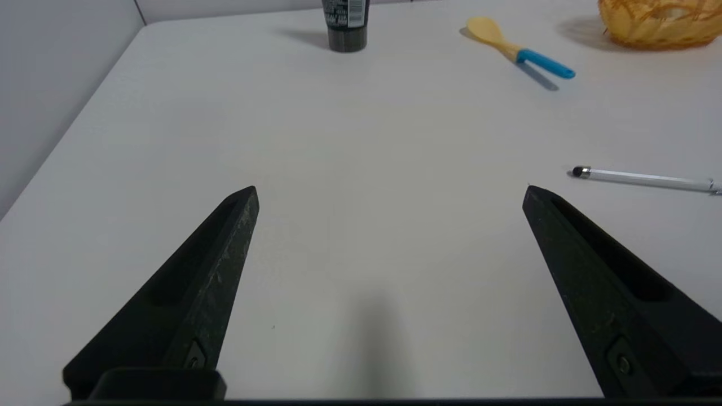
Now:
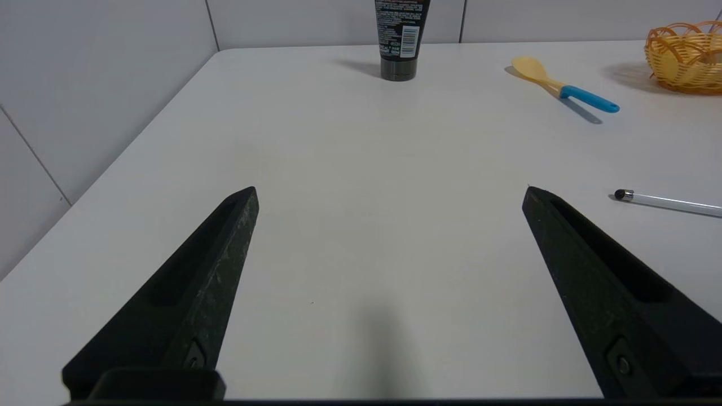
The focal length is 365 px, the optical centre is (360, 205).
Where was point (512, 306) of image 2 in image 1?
[478, 308]
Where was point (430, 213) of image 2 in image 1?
[390, 209]
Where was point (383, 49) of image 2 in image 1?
[329, 19]
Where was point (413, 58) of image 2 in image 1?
[362, 27]
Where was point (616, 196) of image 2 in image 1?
[574, 173]
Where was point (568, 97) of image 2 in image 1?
[525, 61]
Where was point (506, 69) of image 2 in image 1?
[461, 30]
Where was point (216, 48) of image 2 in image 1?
[142, 22]
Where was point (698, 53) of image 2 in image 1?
[649, 8]
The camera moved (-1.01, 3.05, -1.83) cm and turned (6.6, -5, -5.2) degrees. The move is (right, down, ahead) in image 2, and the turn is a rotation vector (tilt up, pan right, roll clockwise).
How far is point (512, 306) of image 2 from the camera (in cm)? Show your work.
In image 1: (478, 308)
Lens distortion: small
Without the rotation = (478, 308) rotated by (-6.6, 5, 5.2) degrees = (508, 372)
Disparity in y = 372 − 306 = 66 px
Pixels from centre = 372 − 205 = 167 px
Depth = (focal length × move down − pixels from centre × move ahead) ÷ disparity = (365 × 3.05 − 167 × (-1.83)) ÷ 66 = (1113.25 − (-305.61)) ÷ 66 = 1418.86 ÷ 66 = 21.5 cm
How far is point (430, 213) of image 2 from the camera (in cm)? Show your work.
In image 1: (390, 209)
Lens distortion: small
Without the rotation = (390, 209) rotated by (-6.6, 5, 5.2) degrees = (420, 256)
Disparity in y = 256 − 213 = 43 px
Pixels from centre = 256 − 205 = 51 px
Depth = (focal length × move down − pixels from centre × move ahead) ÷ disparity = (365 × 3.05 − 51 × (-1.83)) ÷ 43 = (1113.25 − (-93.33)) ÷ 43 = 1206.58 ÷ 43 = 28.1 cm
